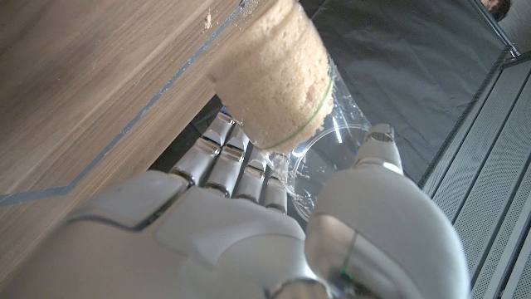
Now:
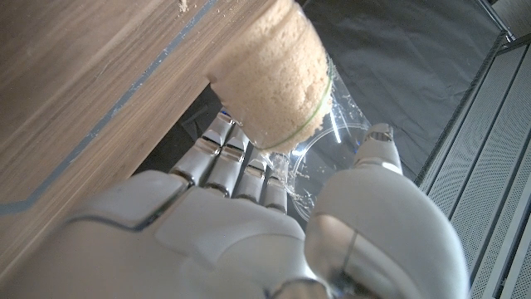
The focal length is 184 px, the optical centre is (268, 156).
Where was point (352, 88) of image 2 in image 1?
[356, 96]
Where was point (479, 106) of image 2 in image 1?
[485, 118]
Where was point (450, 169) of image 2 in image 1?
[452, 180]
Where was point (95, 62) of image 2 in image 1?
[136, 72]
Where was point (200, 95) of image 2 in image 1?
[213, 97]
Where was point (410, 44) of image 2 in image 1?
[414, 56]
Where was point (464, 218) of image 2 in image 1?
[464, 229]
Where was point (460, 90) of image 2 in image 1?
[462, 102]
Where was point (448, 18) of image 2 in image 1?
[453, 32]
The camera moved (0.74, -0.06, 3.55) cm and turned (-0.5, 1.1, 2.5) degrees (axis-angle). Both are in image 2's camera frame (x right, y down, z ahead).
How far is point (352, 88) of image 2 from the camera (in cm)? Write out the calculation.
Match in image 1: (356, 96)
Lens distortion: small, but non-square pixels can throw off triangulation
Estimated depth ≈ 69.7 cm
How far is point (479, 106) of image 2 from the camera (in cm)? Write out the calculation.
Match in image 1: (485, 118)
Lens distortion: small
With the camera's turn undone = (485, 118) rotated by (0.5, -1.1, -2.5) degrees = (475, 108)
Parallax in x = 475 - 479 = -4 px, too small to triangulate
Estimated depth ≈ 144.8 cm
